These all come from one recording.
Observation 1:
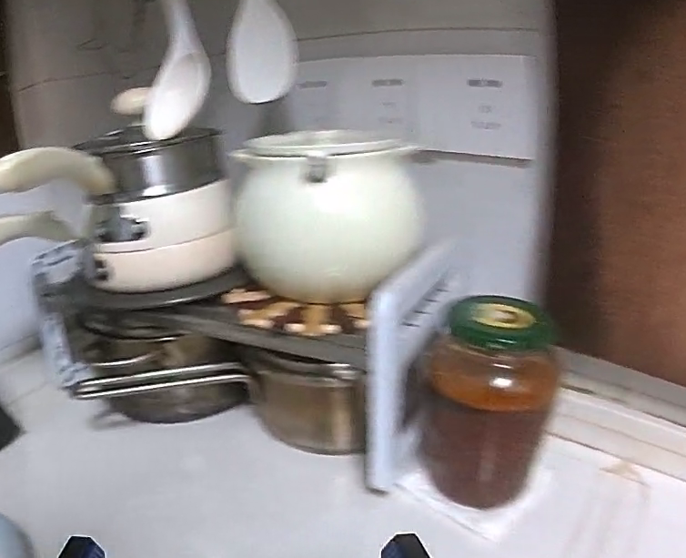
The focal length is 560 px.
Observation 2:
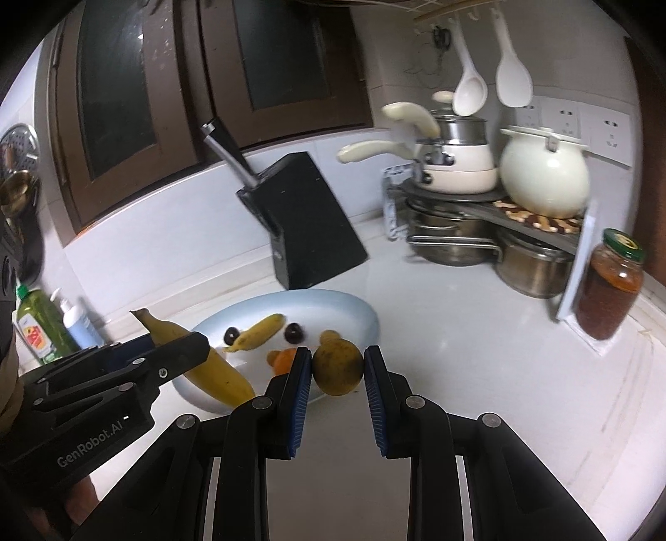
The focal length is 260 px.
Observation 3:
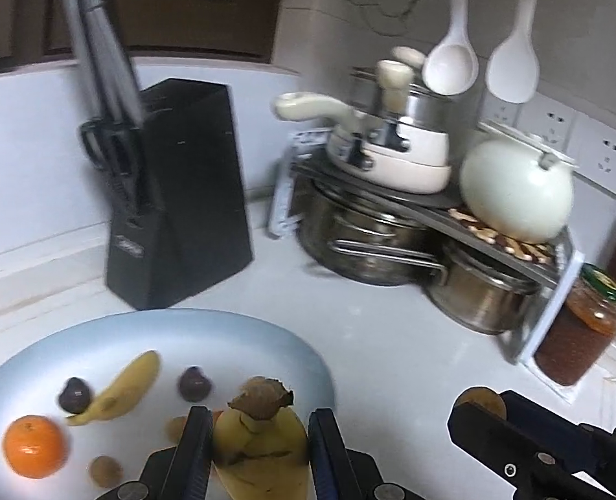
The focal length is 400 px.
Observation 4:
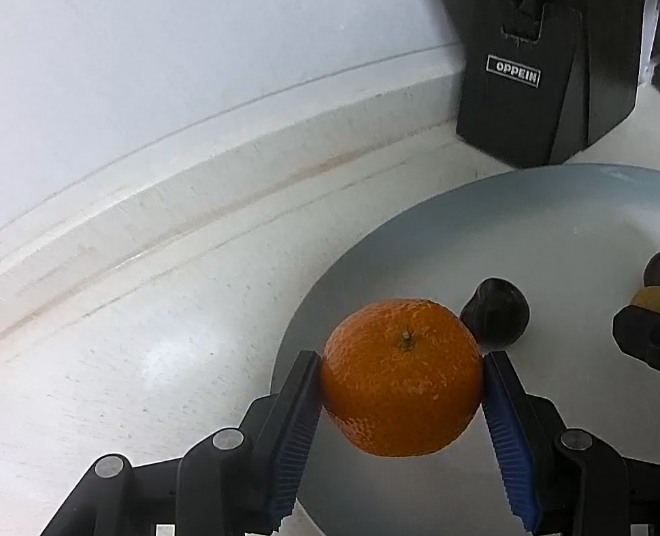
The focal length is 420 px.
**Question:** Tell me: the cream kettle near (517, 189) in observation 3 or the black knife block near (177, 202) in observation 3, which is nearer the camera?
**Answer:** the black knife block

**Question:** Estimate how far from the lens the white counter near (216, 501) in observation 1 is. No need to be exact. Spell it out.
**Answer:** forty-one centimetres

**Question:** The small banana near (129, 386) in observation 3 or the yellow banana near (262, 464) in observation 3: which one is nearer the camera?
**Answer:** the yellow banana

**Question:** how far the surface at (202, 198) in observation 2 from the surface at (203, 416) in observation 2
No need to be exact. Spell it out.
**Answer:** thirty-seven centimetres

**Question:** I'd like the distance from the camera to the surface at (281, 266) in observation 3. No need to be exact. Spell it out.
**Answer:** fifty-four centimetres

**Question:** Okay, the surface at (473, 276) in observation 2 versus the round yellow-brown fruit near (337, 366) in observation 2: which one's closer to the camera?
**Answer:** the round yellow-brown fruit near (337, 366) in observation 2

